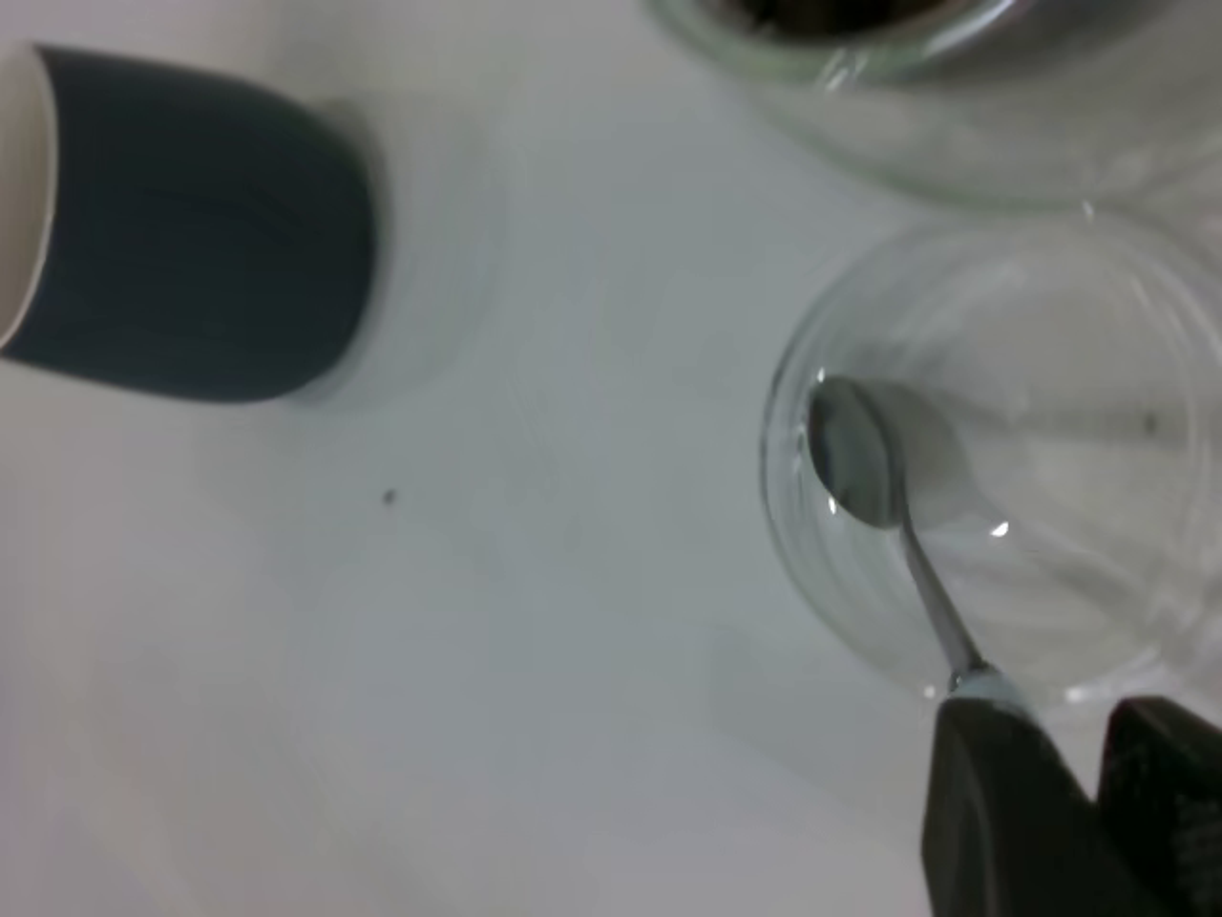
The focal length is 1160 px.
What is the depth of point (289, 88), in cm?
36.6
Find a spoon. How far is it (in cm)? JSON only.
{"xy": [854, 444], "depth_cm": 22.2}
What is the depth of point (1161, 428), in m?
0.185
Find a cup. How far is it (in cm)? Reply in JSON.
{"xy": [188, 214], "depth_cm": 28.7}
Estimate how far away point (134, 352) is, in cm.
29.6
